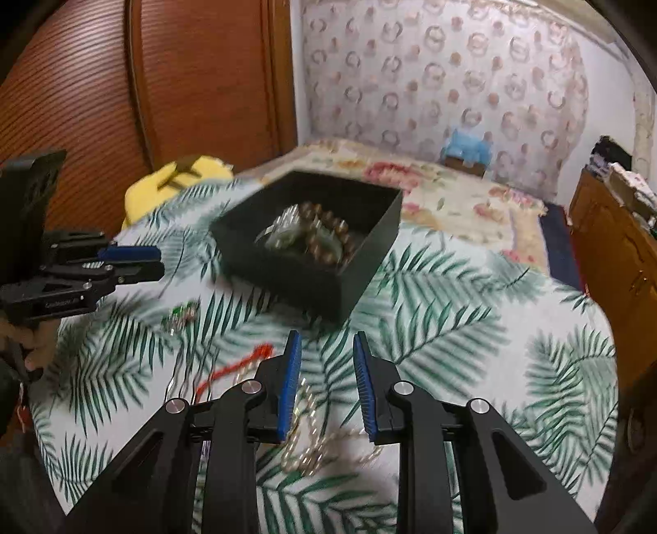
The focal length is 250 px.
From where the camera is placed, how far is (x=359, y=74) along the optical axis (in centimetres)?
151.3

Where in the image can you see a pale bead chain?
(312, 444)

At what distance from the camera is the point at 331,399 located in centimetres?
14.7

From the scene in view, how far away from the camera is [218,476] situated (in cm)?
3.9

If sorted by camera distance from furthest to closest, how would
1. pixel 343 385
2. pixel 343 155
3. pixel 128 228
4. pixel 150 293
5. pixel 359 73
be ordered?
pixel 359 73
pixel 343 155
pixel 128 228
pixel 150 293
pixel 343 385

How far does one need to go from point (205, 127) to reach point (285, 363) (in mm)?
1104

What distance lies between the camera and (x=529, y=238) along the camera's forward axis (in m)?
0.719

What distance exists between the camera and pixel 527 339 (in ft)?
0.522

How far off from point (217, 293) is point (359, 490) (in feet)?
0.638

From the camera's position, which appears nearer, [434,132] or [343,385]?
[343,385]

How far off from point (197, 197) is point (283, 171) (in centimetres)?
69.9

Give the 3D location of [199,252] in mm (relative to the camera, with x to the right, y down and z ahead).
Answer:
(-145, -29, 262)

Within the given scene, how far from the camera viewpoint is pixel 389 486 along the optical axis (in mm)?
104

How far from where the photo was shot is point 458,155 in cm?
149.5

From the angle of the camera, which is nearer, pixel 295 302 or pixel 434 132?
pixel 295 302

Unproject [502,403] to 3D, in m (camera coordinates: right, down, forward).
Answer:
(0.122, 0.088, 0.128)

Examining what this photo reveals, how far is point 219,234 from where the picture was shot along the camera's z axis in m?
0.191

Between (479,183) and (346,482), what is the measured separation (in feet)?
4.259
